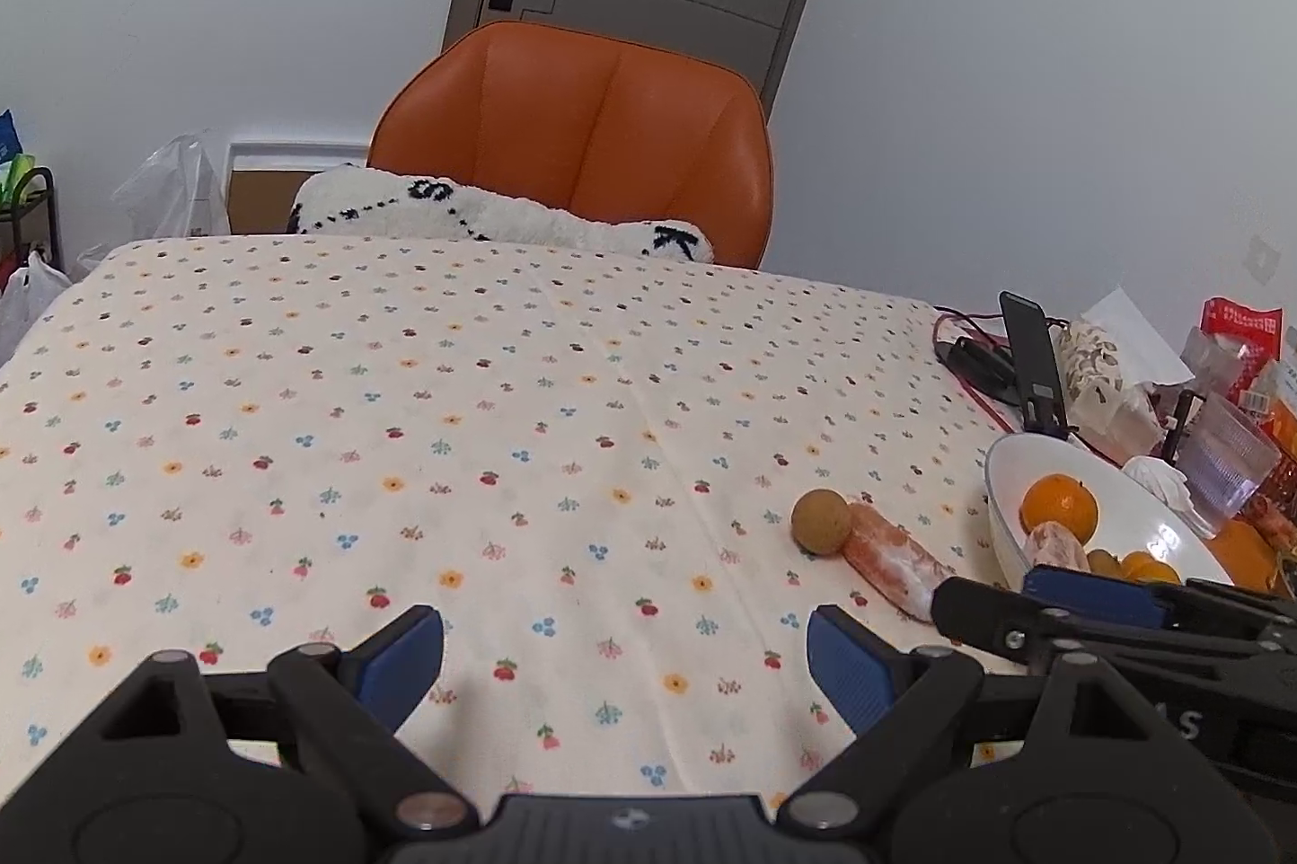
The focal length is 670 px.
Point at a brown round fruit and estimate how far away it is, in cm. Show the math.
Position in the image: (822, 519)
Endpoints: (821, 489), (821, 555)
Size in the image = 555 − 489 = 66 px
True size ≈ 2.7 cm
Depth = focal length × true size / size in the image = 670 × 2.7 / 66 = 27.4 cm
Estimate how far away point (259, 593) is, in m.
0.182
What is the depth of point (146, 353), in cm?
25.8
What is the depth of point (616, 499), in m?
0.263
